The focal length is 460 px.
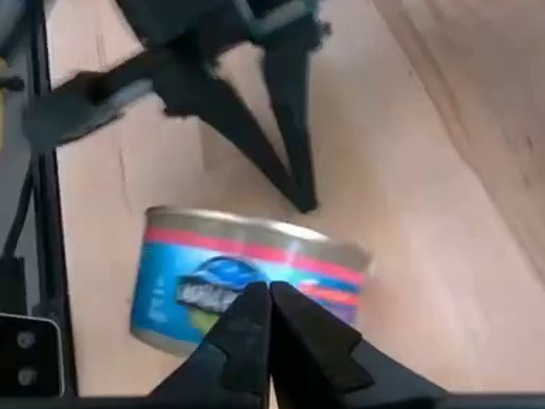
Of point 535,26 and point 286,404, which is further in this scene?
point 535,26

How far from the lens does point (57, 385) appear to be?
0.220 metres

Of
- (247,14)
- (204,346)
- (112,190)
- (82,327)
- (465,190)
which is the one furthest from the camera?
(112,190)

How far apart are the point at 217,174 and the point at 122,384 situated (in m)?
0.119

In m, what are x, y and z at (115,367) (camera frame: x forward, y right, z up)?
(0.230, -0.081, -0.084)

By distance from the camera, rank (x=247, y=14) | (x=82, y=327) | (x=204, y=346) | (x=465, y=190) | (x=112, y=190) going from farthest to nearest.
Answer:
(x=112, y=190) > (x=82, y=327) > (x=465, y=190) > (x=247, y=14) > (x=204, y=346)

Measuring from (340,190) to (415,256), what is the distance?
0.046 m

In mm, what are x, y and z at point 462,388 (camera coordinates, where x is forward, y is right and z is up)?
(175, 70, -68)

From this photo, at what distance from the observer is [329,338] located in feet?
0.249

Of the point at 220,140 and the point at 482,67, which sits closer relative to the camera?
the point at 482,67

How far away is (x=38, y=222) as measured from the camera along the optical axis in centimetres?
28.3

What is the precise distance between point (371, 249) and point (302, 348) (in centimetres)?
13.6

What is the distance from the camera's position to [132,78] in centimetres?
19.0

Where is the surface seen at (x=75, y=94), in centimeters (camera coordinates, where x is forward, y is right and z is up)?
(17.4, -7.6, 4.3)

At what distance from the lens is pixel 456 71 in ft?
0.725

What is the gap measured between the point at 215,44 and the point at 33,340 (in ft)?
0.548

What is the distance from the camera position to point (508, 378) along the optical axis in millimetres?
172

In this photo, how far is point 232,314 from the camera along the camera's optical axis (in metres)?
0.085

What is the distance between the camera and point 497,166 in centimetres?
20.0

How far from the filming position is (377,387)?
2.42 inches

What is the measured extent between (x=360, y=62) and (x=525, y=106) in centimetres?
7.8

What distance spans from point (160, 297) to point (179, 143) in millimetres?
144

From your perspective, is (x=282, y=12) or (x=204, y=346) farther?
(x=282, y=12)
